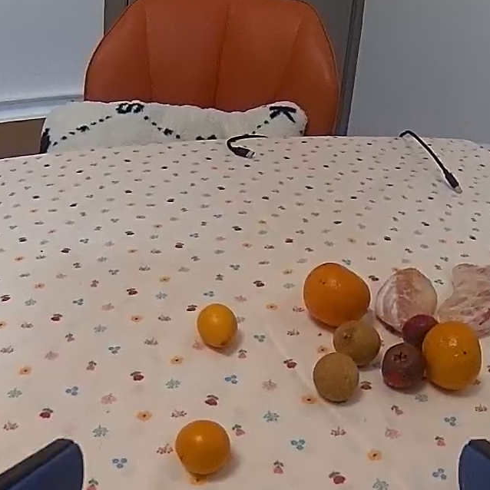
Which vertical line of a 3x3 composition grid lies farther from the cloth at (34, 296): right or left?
Right.

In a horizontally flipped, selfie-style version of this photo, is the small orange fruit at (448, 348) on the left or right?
Left.

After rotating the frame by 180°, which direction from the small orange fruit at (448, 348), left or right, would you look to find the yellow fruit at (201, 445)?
Right.

